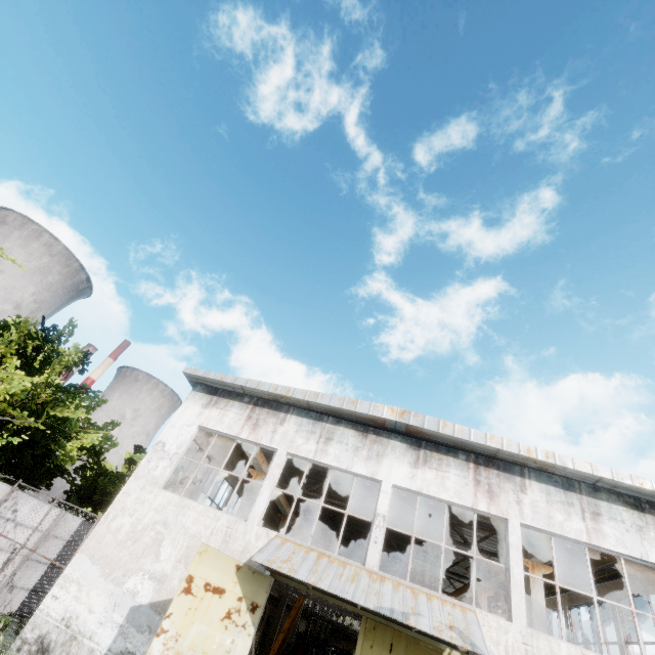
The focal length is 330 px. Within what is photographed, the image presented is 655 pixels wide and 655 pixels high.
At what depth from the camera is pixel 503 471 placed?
11609mm

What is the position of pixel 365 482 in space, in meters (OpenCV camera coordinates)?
(2.14, 8.64, 18.25)

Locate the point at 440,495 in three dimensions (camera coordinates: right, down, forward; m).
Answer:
(3.87, 5.76, 11.21)

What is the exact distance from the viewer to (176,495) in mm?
11867

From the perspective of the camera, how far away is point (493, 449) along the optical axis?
11719 mm

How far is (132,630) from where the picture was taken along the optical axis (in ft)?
30.8

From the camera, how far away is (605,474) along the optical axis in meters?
10.7

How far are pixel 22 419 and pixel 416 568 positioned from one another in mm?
29722

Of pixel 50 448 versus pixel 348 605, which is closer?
pixel 348 605

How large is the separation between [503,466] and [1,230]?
92.6 metres

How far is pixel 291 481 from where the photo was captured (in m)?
22.3

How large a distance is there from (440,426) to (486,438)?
1602 millimetres

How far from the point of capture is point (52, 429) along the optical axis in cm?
1571

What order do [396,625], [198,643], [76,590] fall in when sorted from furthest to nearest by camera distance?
[76,590], [396,625], [198,643]

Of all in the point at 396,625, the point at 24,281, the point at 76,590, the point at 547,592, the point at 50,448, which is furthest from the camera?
the point at 24,281

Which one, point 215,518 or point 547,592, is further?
point 547,592

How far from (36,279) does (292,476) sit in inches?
3001

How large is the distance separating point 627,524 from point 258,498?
11.9 m

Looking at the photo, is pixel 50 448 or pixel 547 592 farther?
pixel 547 592

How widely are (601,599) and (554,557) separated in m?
1.28

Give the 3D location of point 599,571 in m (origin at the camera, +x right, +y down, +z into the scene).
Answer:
(11.25, 10.11, 13.56)

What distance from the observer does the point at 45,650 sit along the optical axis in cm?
923

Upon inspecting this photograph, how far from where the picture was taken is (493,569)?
668 inches
